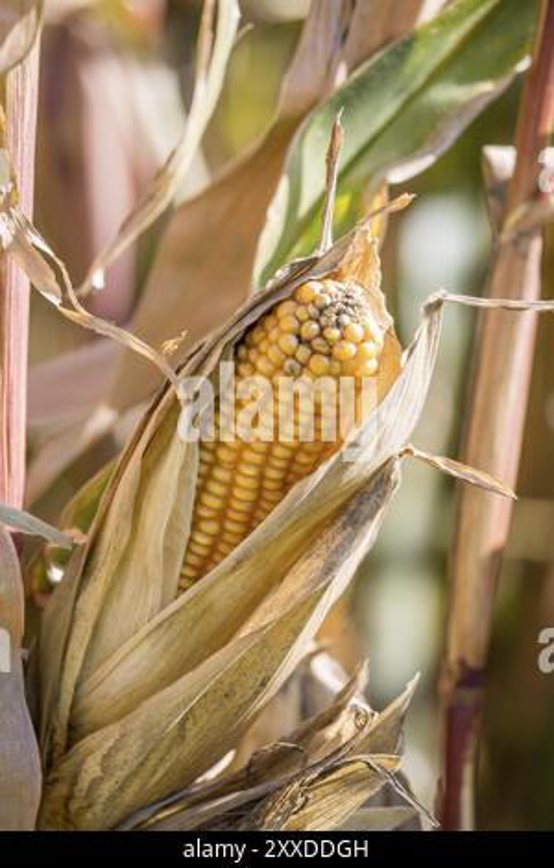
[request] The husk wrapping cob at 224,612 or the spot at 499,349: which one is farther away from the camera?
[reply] the spot at 499,349
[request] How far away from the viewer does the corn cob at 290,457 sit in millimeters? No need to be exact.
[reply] 622 mm
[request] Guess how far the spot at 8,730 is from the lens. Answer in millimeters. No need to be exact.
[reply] 637 mm
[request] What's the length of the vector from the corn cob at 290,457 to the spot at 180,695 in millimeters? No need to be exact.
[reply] 91 mm
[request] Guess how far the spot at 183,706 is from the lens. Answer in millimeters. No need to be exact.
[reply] 645 mm
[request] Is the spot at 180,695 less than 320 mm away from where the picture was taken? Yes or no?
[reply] no
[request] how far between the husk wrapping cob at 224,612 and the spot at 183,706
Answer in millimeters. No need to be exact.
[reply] 35 mm
